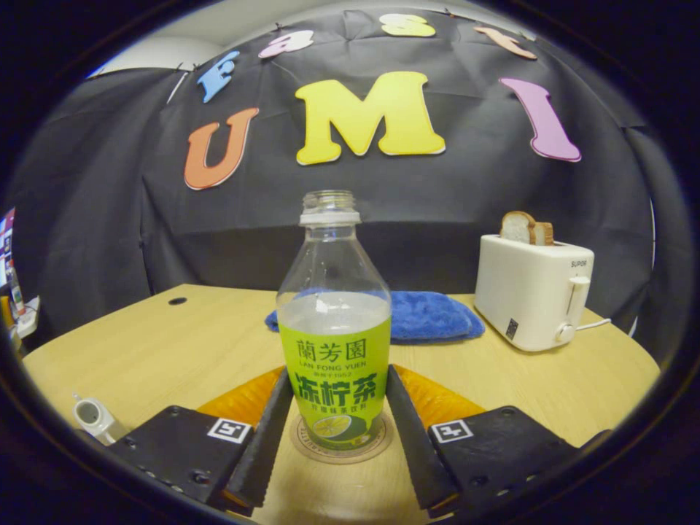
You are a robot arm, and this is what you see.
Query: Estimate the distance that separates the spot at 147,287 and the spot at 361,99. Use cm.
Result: 116.1cm.
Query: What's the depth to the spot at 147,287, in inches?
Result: 30.0in.
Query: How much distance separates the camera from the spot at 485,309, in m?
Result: 0.357m.
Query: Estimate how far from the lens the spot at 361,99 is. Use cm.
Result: 44.5cm.
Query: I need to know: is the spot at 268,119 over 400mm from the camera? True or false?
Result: True.
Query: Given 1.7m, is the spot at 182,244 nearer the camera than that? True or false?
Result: True.
